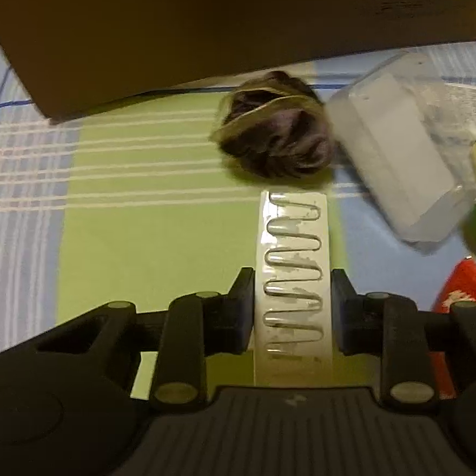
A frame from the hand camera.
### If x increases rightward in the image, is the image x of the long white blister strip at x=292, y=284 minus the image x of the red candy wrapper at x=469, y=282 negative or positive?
negative

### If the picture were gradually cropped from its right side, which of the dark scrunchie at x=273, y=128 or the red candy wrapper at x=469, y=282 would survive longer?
the dark scrunchie

